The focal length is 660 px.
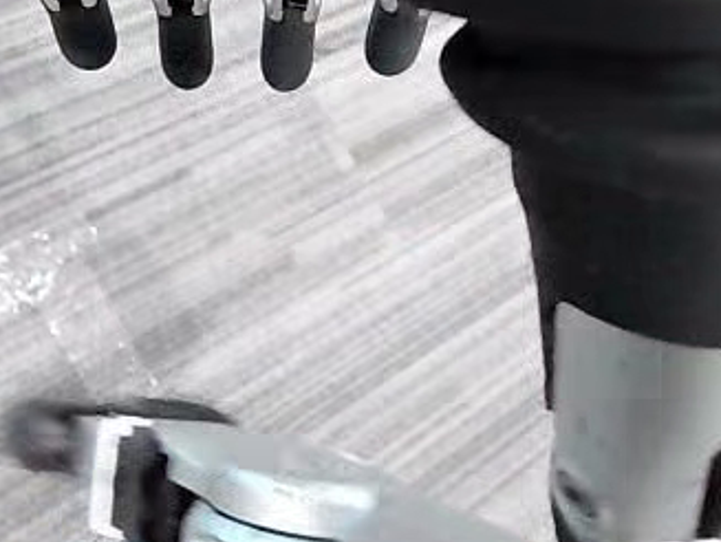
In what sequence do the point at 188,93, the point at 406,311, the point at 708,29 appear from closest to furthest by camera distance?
the point at 708,29 → the point at 188,93 → the point at 406,311

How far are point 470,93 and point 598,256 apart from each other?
20mm

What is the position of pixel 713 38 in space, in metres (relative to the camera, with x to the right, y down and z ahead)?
(0.025, -0.017, 0.052)

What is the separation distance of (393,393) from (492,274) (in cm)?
15.8

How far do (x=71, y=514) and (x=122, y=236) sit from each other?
8.73 inches

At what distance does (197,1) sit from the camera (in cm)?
16.7

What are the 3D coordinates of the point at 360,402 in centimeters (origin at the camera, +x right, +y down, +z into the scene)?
(-0.2, 11.6, 60.6)

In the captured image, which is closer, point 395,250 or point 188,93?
point 188,93

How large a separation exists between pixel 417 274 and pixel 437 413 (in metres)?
0.13

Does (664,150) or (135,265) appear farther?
(135,265)

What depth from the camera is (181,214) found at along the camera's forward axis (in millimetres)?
550

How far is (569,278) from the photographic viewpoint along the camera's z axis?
7.2cm

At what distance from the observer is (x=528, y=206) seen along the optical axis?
7.1 centimetres

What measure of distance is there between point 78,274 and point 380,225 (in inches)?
10.87

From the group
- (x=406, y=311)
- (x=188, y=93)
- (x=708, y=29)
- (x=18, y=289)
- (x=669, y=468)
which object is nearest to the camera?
(x=708, y=29)

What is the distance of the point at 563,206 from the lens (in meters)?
0.07

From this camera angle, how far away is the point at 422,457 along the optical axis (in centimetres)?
62.7

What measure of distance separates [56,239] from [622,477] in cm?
50.6

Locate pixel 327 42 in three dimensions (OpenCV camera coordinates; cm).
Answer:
(-3.2, -21.8, 62.9)

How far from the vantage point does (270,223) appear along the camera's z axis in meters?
0.58

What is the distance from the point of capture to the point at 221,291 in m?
0.56

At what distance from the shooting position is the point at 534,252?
0.248 feet

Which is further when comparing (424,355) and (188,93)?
(424,355)
